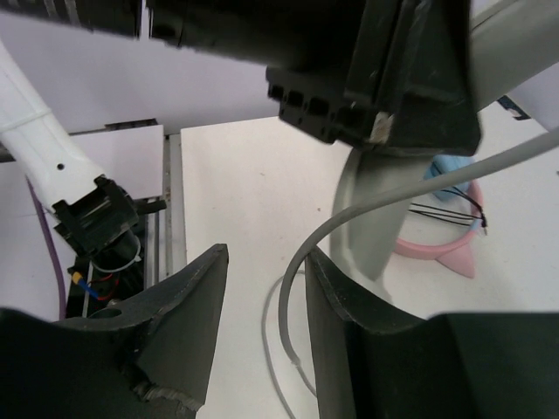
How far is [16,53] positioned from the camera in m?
0.54

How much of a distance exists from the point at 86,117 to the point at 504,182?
0.76 metres

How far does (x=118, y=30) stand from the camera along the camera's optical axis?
9.9 cm

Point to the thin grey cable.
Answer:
(298,271)

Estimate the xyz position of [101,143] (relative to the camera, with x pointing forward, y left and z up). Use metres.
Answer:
(0.639, 0.335, 0.134)

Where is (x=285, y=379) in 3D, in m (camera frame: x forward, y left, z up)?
(0.386, -0.006, -0.187)

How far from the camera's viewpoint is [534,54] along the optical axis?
0.14m

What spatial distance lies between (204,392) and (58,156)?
0.32 meters

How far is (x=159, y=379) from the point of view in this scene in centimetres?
6.8

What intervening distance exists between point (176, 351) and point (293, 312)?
0.37 metres

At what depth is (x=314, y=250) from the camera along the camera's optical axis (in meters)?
0.14

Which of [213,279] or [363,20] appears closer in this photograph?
[363,20]

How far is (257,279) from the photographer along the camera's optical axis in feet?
1.52

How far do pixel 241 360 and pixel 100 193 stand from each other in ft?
0.81

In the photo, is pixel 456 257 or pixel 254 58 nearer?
pixel 254 58

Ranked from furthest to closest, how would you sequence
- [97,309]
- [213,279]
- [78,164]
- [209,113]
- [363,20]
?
[209,113] > [97,309] > [78,164] > [213,279] > [363,20]

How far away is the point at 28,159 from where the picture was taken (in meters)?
0.32

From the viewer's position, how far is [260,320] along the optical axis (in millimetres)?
428
